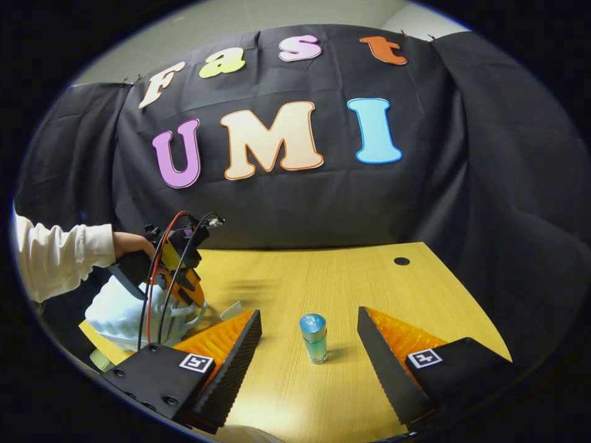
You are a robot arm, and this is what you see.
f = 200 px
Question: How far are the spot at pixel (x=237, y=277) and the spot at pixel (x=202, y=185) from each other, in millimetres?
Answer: 430 millimetres

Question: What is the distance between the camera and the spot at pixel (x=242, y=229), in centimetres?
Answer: 75.9 centimetres

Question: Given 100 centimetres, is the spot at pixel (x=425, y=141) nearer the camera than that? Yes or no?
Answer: Yes

